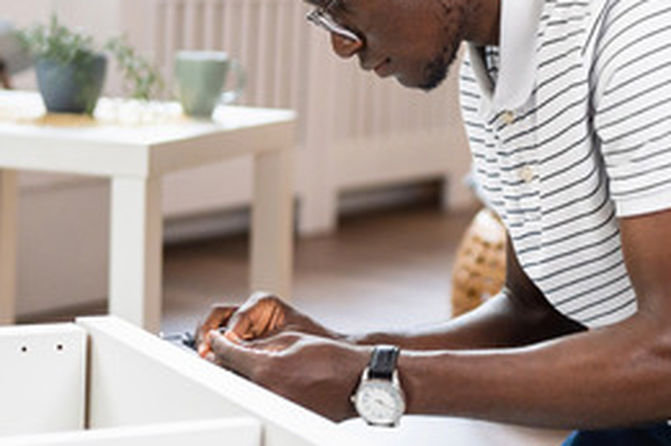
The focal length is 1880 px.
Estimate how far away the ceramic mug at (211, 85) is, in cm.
294.9
